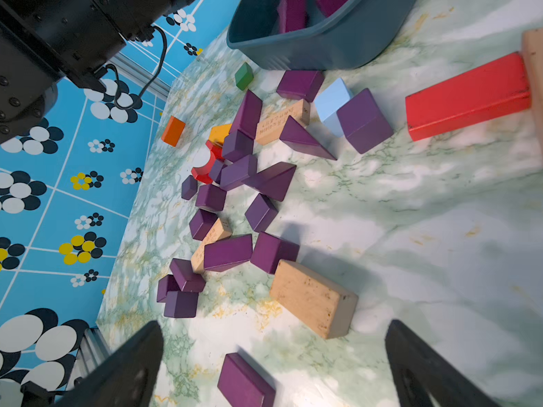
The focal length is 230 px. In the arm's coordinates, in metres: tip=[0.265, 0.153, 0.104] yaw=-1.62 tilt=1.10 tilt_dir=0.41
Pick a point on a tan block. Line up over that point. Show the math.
Tan block: at (315, 298)
Spot straight below the gripper: (361, 331)
Error right in the picture: about -0.017 m
Error up in the picture: about 0.018 m
Picture right, in the arm's axes = (cos(yaw), sin(yaw)) = (cos(-1.62), sin(-1.62)) = (-0.049, -0.999)
Picture up, in the arm's axes = (-sin(yaw), cos(yaw)) = (0.999, -0.049)
Move = error right * picture right + error up * picture up = -0.017 * (-0.049, -0.999) + 0.018 * (0.999, -0.049) = (0.019, 0.016) m
Goal = tip + move = (0.265, 0.153) + (0.019, 0.016) = (0.284, 0.169) m
Length of the move = sqrt(0.019^2 + 0.016^2) = 0.025 m
Lined up before the move (within 0.02 m)? 0.025 >= 0.02, so no
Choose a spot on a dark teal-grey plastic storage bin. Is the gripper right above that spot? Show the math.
Dark teal-grey plastic storage bin: at (338, 42)
Spot straight below the gripper: (361, 331)
Error right in the picture: about 0.037 m (as if seen from straight overhead; perspective puts the point's pixel left of the landing spot)
Error up in the picture: about 0.206 m
Picture right, in the arm's axes = (cos(yaw), sin(yaw)) = (cos(-1.62), sin(-1.62)) = (-0.049, -0.999)
Picture up, in the arm's axes = (-sin(yaw), cos(yaw)) = (0.999, -0.049)
Move = error right * picture right + error up * picture up = 0.037 * (-0.049, -0.999) + 0.206 * (0.999, -0.049) = (0.204, -0.047) m
Goal = tip + move = (0.265, 0.153) + (0.204, -0.047) = (0.469, 0.106) m
Length of the move = sqrt(0.204^2 + (-0.047)^2) = 0.209 m
Lined up (within 0.02 m)? 0.209 >= 0.02, so no
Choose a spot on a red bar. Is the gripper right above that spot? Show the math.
Red bar: at (485, 93)
Spot straight below the gripper: (361, 331)
Error right in the picture: about 0.105 m
Error up in the picture: about 0.121 m
Picture right, in the arm's axes = (cos(yaw), sin(yaw)) = (cos(-1.62), sin(-1.62)) = (-0.049, -0.999)
Picture up, in the arm's axes = (-sin(yaw), cos(yaw)) = (0.999, -0.049)
Move = error right * picture right + error up * picture up = 0.105 * (-0.049, -0.999) + 0.121 * (0.999, -0.049) = (0.116, -0.111) m
Goal = tip + move = (0.265, 0.153) + (0.116, -0.111) = (0.381, 0.042) m
Length of the move = sqrt(0.116^2 + (-0.111)^2) = 0.161 m
Lined up (within 0.02 m)? 0.161 >= 0.02, so no
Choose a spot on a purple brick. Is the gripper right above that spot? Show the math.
Purple brick: at (366, 126)
Spot straight below the gripper: (361, 331)
Error right in the picture: about 0.039 m
Error up in the picture: about 0.129 m
Picture right, in the arm's axes = (cos(yaw), sin(yaw)) = (cos(-1.62), sin(-1.62)) = (-0.049, -0.999)
Picture up, in the arm's axes = (-sin(yaw), cos(yaw)) = (0.999, -0.049)
Move = error right * picture right + error up * picture up = 0.039 * (-0.049, -0.999) + 0.129 * (0.999, -0.049) = (0.127, -0.045) m
Goal = tip + move = (0.265, 0.153) + (0.127, -0.045) = (0.392, 0.108) m
Length of the move = sqrt(0.127^2 + (-0.045)^2) = 0.135 m
Lined up (within 0.02 m)? 0.135 >= 0.02, so no
